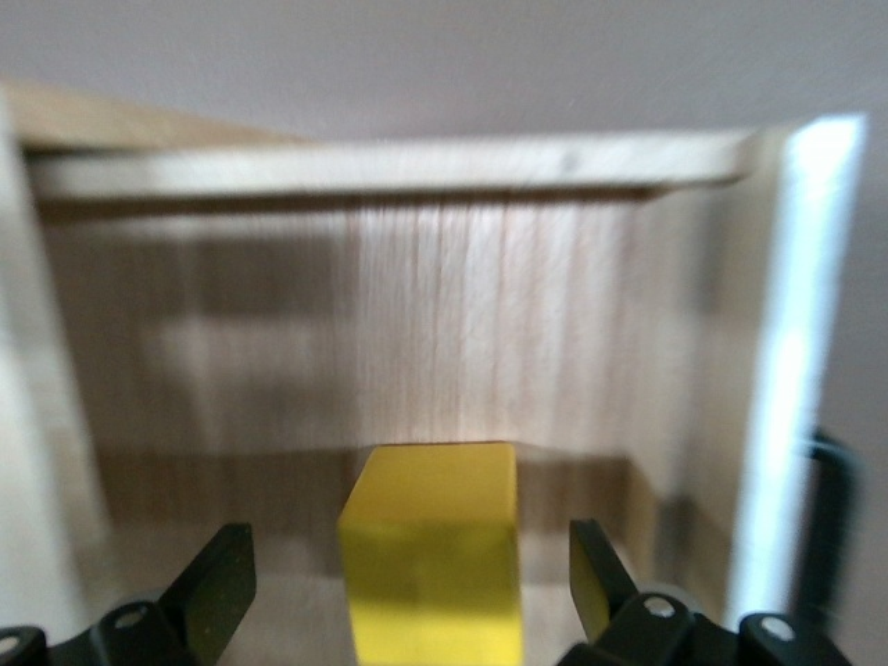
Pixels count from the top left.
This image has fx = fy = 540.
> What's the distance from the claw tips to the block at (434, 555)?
It's 1.4 centimetres.
